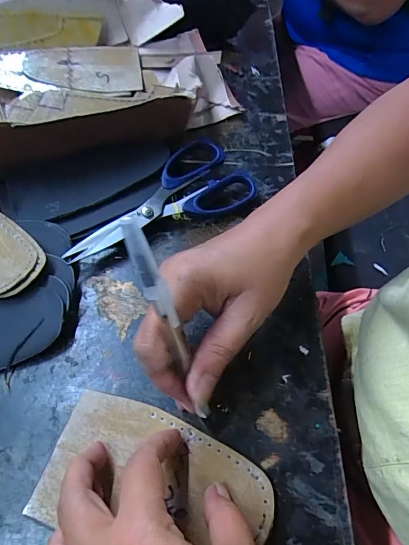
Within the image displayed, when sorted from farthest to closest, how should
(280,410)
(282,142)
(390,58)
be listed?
(390,58)
(282,142)
(280,410)

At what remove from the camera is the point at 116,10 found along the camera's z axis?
0.480m

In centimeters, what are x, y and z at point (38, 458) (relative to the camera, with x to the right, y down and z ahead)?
(-10.7, 12.0, 24.4)

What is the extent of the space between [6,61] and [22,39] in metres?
0.033

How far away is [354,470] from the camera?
315 millimetres

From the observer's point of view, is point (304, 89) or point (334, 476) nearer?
point (334, 476)

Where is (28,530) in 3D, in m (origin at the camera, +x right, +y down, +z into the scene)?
(-0.103, 0.152, 0.221)

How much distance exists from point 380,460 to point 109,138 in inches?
14.46

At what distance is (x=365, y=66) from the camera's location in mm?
795

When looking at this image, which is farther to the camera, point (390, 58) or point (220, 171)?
point (390, 58)

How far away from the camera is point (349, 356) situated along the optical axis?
0.364 meters

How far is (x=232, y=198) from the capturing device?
0.390m

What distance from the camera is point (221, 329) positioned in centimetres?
22.0

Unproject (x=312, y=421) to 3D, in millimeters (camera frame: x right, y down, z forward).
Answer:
(73, 101, 254)

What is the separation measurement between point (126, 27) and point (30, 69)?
0.139 meters

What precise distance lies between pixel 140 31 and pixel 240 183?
263 mm

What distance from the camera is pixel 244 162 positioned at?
424mm

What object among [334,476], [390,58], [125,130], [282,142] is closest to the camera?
[334,476]

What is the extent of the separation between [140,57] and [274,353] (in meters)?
0.400

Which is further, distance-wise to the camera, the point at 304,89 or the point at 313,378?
the point at 304,89

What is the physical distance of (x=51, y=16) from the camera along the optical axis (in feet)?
1.493

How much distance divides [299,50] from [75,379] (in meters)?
0.856

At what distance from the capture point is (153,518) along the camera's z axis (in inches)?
6.50
